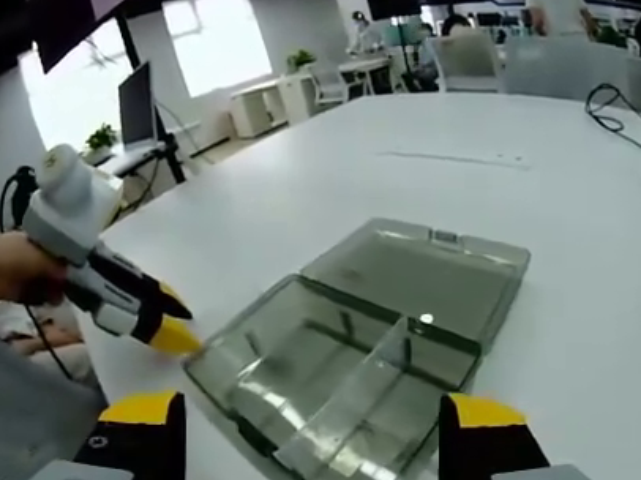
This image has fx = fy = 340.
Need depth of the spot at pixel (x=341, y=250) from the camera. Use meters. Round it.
Approximately 0.31m.

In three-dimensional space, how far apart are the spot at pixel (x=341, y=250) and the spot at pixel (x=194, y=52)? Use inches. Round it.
My estimate is 210in.

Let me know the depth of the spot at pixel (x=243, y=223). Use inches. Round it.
Around 19in.

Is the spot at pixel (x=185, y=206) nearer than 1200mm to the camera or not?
yes

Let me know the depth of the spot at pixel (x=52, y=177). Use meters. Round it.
It's about 0.17m away.

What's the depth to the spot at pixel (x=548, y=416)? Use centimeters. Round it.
It's 15cm away.

